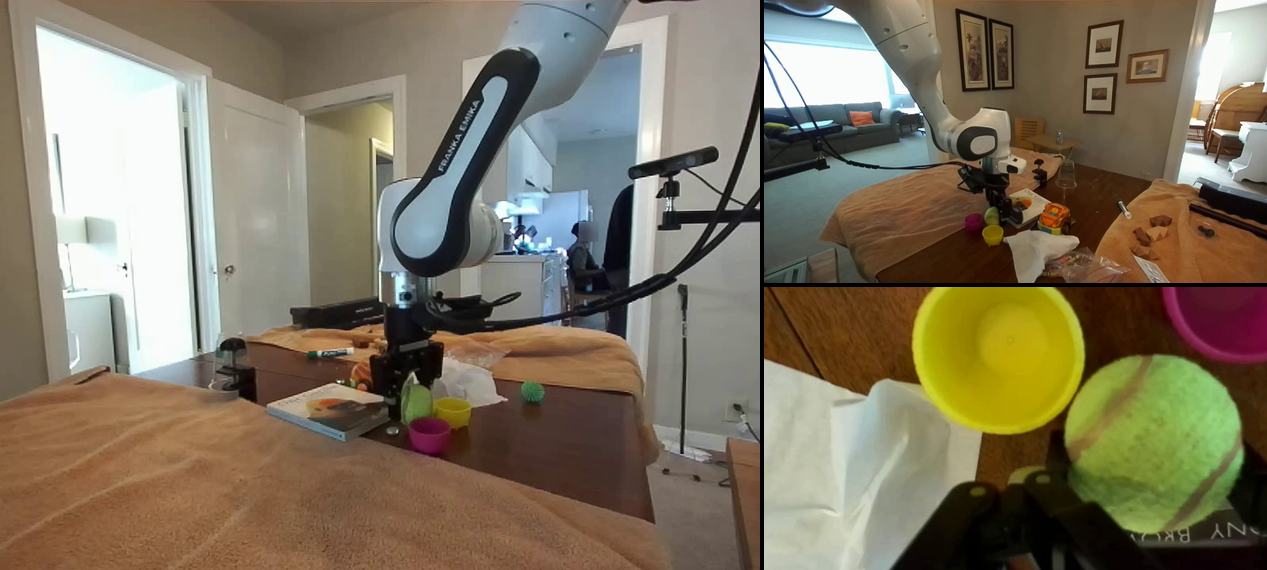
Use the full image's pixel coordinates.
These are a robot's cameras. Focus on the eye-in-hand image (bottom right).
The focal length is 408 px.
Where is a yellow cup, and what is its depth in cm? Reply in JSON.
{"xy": [1000, 347], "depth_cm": 17.1}
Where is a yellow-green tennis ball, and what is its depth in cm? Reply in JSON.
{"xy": [1155, 440], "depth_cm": 12.2}
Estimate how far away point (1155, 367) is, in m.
0.13
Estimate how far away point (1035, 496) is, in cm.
11.4
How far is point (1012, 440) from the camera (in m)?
0.19
